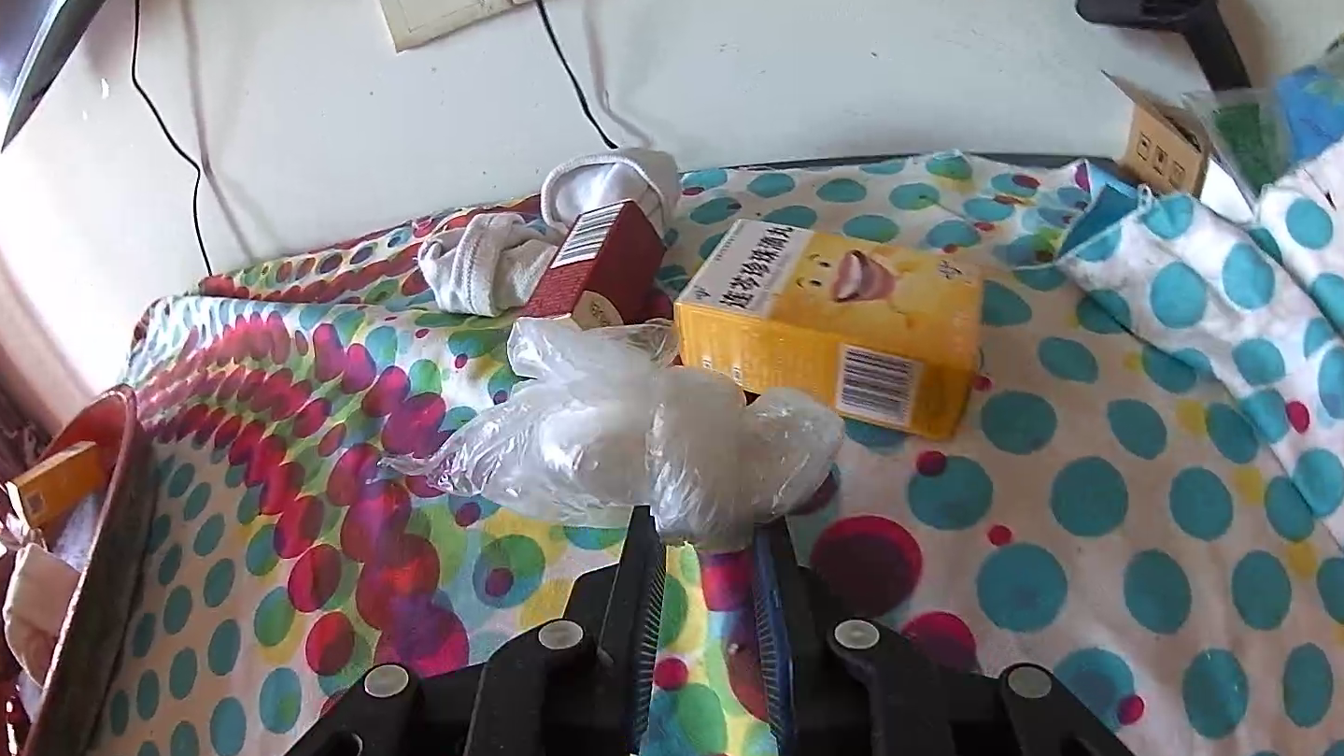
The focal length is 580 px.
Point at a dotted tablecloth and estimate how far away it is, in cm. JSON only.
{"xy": [1082, 539], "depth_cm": 12.6}
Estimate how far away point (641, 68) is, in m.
0.282
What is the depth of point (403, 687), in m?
0.062
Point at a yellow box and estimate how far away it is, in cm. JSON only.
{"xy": [830, 323], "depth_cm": 15.1}
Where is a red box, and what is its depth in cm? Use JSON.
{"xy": [601, 273], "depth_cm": 19.7}
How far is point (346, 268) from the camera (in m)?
0.337
